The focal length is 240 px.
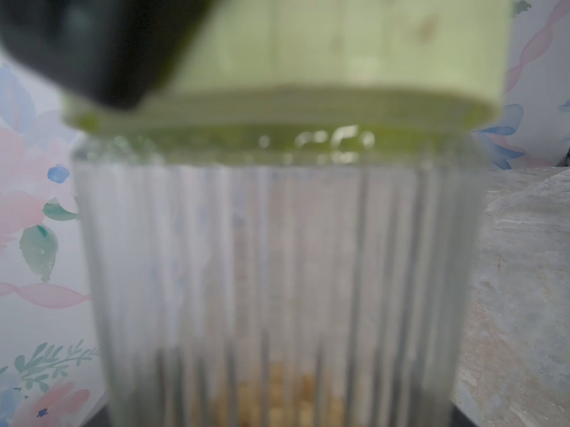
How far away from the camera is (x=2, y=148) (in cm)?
35.2

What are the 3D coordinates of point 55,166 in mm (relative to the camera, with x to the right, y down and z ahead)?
(-395, -76, 400)

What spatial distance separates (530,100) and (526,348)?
1.386ft

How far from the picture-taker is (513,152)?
0.521m

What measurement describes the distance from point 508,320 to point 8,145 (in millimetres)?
750

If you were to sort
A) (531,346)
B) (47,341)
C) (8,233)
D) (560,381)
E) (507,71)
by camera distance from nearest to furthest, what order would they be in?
1. (560,381)
2. (531,346)
3. (8,233)
4. (47,341)
5. (507,71)

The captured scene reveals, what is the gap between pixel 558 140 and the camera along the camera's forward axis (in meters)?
0.480

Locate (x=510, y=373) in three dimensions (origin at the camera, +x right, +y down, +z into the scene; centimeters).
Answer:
(25.8, 17.2, 27.9)

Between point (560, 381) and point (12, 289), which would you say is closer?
point (560, 381)

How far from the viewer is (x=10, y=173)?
0.358 metres

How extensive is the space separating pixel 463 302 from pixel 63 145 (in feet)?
2.276

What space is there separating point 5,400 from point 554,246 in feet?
2.819

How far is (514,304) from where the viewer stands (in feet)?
1.067

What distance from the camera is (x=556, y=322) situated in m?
0.298

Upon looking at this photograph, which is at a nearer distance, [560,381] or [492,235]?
[560,381]

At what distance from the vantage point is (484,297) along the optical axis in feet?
1.127

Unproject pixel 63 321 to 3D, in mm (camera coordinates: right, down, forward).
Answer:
(-395, 181, 412)

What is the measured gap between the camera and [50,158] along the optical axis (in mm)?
396

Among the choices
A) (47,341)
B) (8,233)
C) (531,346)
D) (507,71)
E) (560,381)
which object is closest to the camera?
(560,381)

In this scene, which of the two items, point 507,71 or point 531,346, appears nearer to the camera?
point 531,346

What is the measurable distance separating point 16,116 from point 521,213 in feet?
2.731

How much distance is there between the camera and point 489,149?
1.760 feet

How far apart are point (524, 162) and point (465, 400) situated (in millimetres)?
493
